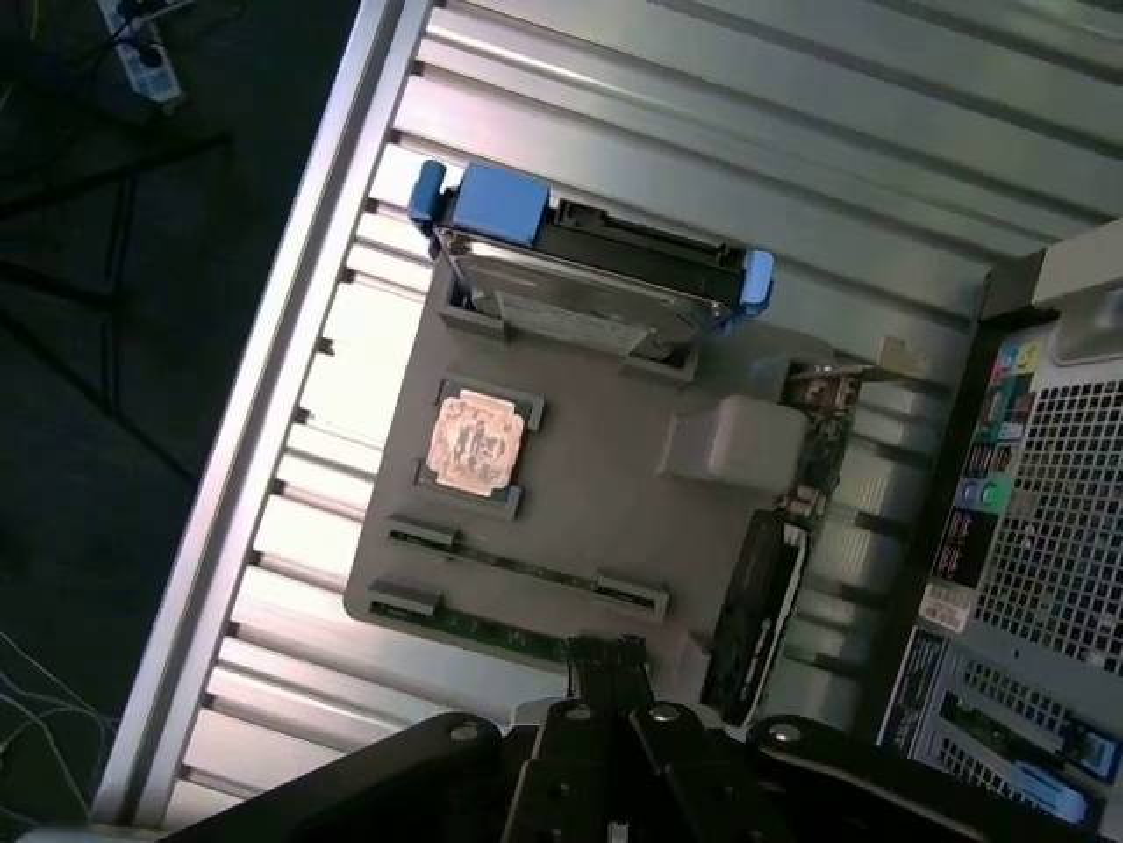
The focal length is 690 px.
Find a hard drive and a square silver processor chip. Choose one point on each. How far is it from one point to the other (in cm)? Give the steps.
Hard drive: at (567, 273), depth ≈ 22.0 cm
Square silver processor chip: at (478, 431), depth ≈ 34.8 cm
Gap in the image plane ≈ 6.7 cm
Depth gap = 34.8 - 22.0 = 12.8 cm
Distance = √(gap in the image plane² + depth gap²) = √(6.7² + 12.8²) = 14.4 cm
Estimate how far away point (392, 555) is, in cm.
35.9
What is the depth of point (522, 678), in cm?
36.5
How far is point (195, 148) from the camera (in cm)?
117.7
